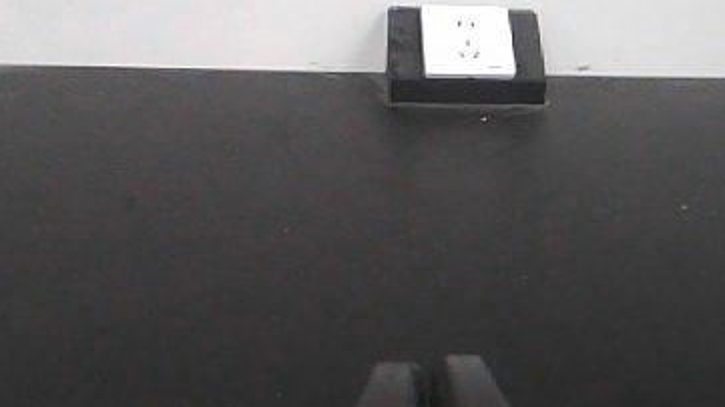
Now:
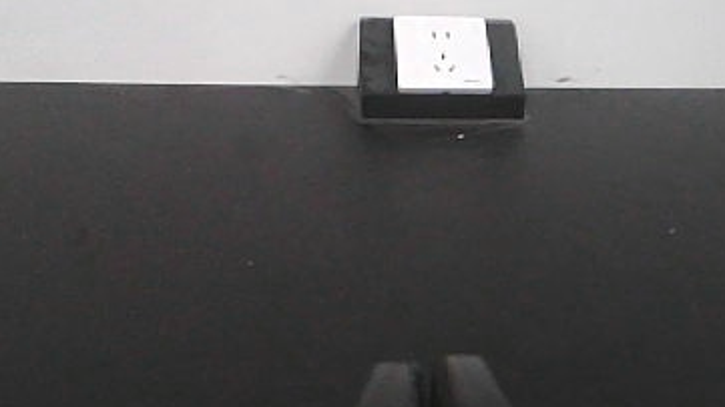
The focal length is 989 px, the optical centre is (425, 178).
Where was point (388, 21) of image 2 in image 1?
[416, 9]
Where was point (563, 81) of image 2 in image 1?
[582, 69]
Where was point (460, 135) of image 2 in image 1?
[484, 118]
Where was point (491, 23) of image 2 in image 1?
[513, 12]
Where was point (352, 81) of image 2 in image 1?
[381, 67]
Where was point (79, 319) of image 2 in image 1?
[130, 279]
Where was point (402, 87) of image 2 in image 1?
[429, 73]
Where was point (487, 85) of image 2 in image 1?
[509, 71]
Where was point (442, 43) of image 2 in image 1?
[467, 31]
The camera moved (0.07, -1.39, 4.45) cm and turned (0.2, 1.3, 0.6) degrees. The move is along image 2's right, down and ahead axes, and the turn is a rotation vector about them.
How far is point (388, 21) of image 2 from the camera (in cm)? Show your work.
Match in image 1: (416, 9)
Lens distortion: small
Corrected for the turn = (416, 9) rotated by (-0.2, -1.3, -0.6) degrees = (392, 13)
Parallax in y = 13 - 21 = -8 px, too small to triangulate
Depth by eye ≈ 90.7 cm
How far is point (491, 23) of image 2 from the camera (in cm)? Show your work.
Match in image 1: (513, 12)
Lens distortion: small
Corrected for the turn = (513, 12) rotated by (-0.2, -1.3, -0.6) degrees = (489, 15)
Parallax in y = 15 - 23 = -8 px, too small to triangulate
Depth by eye ≈ 92.2 cm
